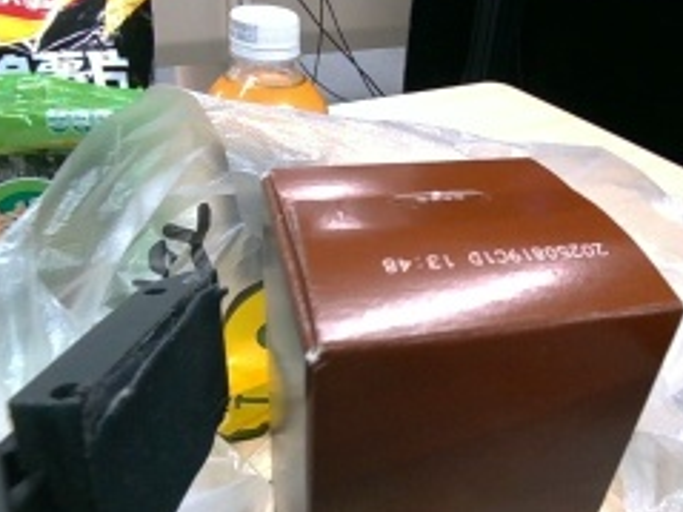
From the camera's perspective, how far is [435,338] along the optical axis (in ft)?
0.243

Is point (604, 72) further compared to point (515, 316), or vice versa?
point (604, 72)

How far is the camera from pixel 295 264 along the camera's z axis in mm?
83

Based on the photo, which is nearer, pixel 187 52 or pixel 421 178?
pixel 421 178

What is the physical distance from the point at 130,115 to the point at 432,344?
0.447ft

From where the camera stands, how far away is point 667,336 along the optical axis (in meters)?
0.083

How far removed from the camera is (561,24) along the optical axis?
4.417ft

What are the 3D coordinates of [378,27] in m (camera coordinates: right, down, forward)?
(0.112, -0.664, 1.799)

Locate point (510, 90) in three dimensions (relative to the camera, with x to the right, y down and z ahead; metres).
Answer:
(0.202, -0.198, 0.722)

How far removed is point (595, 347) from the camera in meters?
0.081

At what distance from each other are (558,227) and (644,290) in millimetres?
16

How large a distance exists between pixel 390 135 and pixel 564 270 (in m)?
0.131

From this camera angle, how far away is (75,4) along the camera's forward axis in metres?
0.326

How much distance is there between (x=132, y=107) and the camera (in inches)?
7.17

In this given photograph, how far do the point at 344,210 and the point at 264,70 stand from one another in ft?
0.657

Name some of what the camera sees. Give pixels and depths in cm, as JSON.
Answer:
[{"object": "brown carton", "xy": [458, 370], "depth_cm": 7.7}]

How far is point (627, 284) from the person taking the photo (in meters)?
0.082

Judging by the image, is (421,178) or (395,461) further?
(421,178)
